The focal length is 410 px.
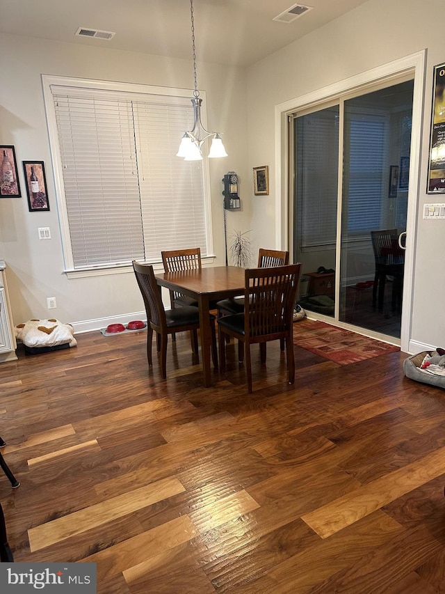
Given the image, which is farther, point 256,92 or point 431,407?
point 256,92

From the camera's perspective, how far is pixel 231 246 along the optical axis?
18.2 ft

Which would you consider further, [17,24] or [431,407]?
[17,24]

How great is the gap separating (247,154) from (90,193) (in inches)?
84.8

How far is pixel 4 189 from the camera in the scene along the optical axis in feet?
13.4

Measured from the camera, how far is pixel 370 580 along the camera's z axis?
1.47 m

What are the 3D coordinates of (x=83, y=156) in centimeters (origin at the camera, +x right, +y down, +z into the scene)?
(-151, -153, 444)

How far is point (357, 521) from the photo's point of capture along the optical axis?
174 cm

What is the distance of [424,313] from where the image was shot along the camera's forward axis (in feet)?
11.3

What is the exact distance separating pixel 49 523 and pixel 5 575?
0.37m

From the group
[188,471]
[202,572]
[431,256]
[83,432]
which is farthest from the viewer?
[431,256]

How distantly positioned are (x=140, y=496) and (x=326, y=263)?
132 inches

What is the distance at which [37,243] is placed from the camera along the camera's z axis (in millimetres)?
4301

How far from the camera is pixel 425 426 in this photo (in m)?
2.44

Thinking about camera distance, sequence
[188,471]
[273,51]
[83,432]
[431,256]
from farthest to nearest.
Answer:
[273,51]
[431,256]
[83,432]
[188,471]

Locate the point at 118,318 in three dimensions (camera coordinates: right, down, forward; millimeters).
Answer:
(-1246, 258, 4875)

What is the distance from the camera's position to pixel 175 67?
4.77 m

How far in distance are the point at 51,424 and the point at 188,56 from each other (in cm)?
423

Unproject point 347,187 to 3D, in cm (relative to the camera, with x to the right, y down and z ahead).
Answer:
(128, -112, 417)

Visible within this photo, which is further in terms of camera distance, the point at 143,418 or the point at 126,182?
the point at 126,182

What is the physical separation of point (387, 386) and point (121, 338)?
2726 mm

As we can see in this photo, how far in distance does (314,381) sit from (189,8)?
3.31 m

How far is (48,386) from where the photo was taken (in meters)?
3.26
